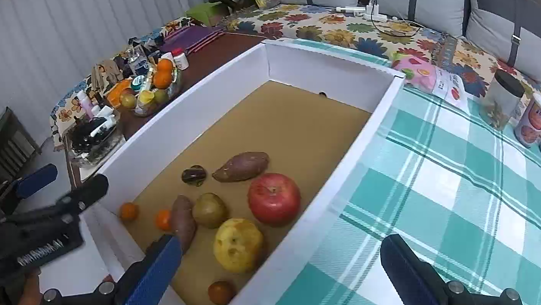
The green-brown fruit near (209, 209) vs the yellow fruit near (238, 244), which is nearer the lens? Use a full sentence.
Comparing the green-brown fruit near (209, 209) with the yellow fruit near (238, 244), the nearer to the camera is the yellow fruit.
Determine the physical width of the red apple near (273, 199). No need to be exact. Use a full sentence.
To grasp the red apple near (273, 199), the gripper must open about 7cm.
What's nearer the camera in this picture, the white box near (337, 180) or the teal checked cloth near (448, 203)? Use a full sentence.
Checking the white box near (337, 180) against the teal checked cloth near (448, 203), the one with less depth is the white box.
How far away from the viewer does the red apple near (273, 199) sit? No need to be exact. Use a full sentence.
The camera's distance to the red apple near (273, 199) comes out to 28cm.
